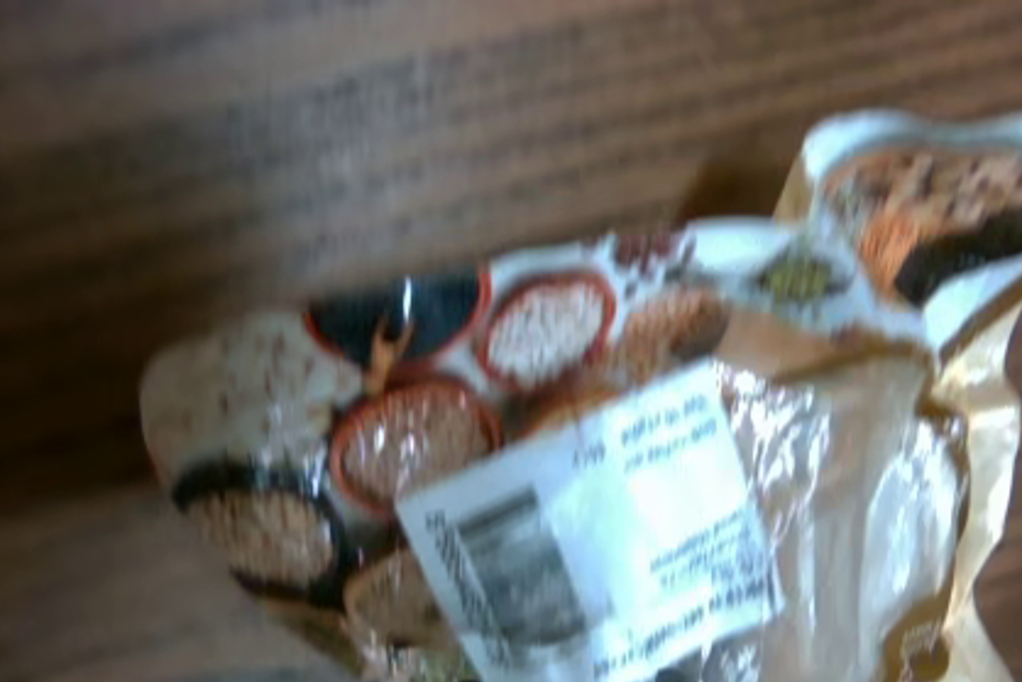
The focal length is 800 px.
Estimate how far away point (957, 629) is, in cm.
17.9
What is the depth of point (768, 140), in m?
0.14
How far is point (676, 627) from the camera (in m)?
0.12
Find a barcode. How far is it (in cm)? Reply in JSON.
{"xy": [504, 534], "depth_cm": 10.4}
